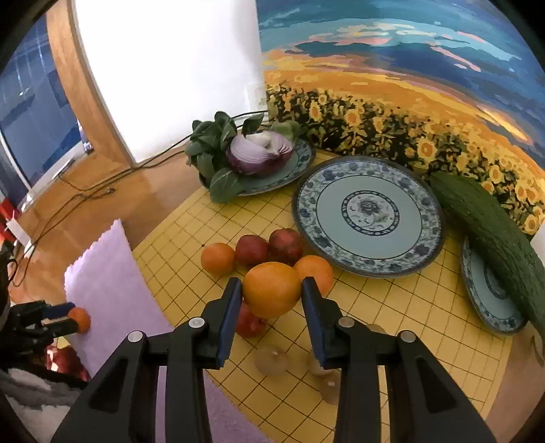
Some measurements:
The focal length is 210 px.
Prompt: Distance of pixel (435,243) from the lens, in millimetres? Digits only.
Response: 162

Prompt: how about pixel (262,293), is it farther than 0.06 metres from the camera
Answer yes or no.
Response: Yes

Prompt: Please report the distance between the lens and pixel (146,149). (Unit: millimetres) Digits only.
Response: 431

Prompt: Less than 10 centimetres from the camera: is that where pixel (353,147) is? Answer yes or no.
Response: No

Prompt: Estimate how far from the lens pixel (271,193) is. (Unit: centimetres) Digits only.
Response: 26.6

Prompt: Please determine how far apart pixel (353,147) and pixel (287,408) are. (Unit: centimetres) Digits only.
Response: 32.3

